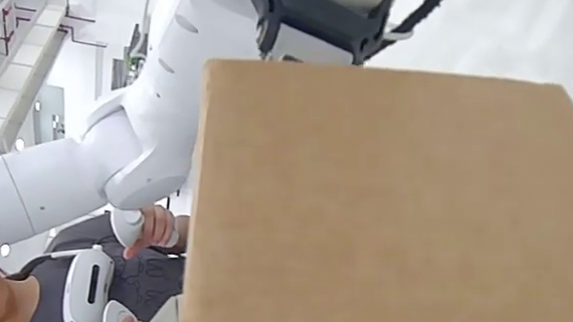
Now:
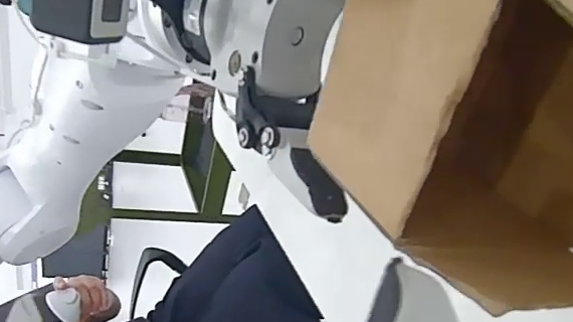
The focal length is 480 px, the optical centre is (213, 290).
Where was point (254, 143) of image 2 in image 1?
moved
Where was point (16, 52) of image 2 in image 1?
out of view
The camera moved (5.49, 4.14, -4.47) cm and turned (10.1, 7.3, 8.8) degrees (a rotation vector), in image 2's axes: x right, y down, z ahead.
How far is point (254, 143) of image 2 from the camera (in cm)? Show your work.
Same point in image 1: it moved, so can't triangulate
Estimated depth ~ 24.7 cm
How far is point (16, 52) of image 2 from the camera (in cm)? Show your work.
Same point in image 1: out of view, so can't triangulate
Estimated depth ~ 644.0 cm
